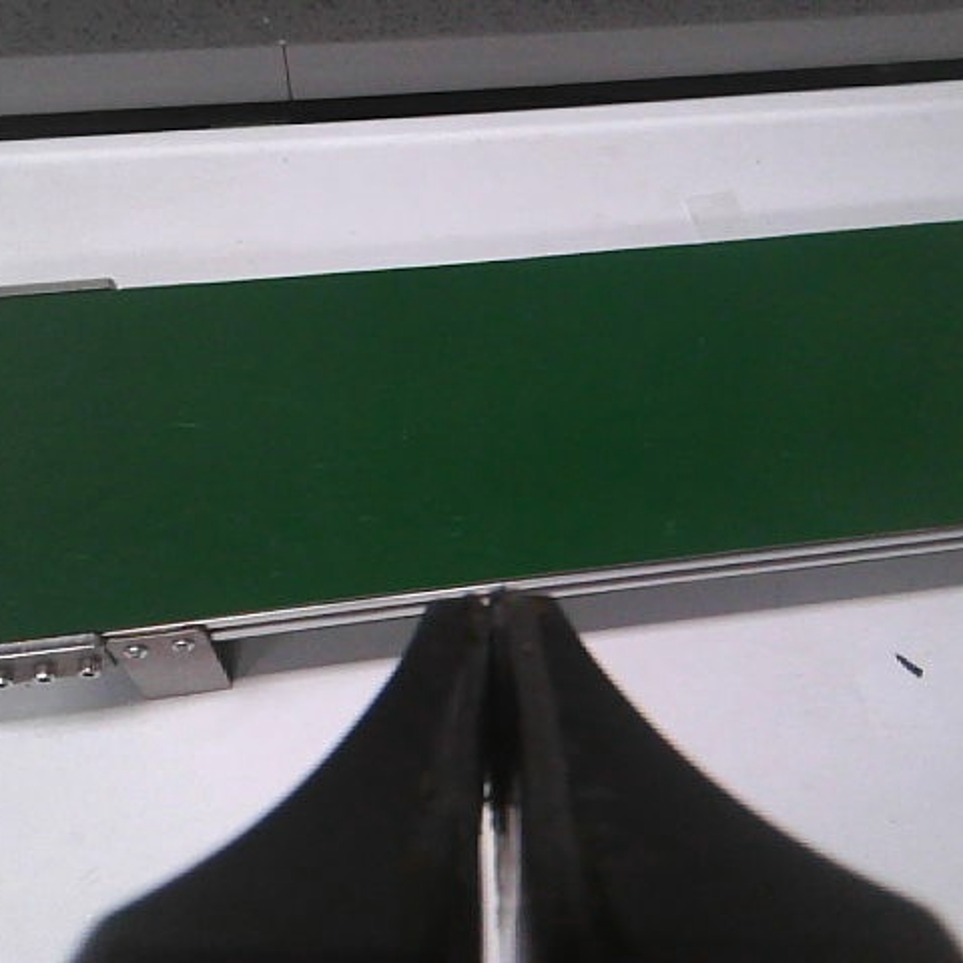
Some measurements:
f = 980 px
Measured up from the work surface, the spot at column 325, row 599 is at 6.8 cm.
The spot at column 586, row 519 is 6.9 cm above the work surface.
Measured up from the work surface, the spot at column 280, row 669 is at 0.0 cm.
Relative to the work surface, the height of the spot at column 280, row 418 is 6.8 cm.
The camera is 40.1 cm above the work surface.
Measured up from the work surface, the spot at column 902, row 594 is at 0.0 cm.
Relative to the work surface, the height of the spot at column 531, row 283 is 6.9 cm.
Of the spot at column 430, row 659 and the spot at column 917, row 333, the spot at column 430, row 659 is higher.
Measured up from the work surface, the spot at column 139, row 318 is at 6.8 cm.
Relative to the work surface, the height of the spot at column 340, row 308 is 6.8 cm.
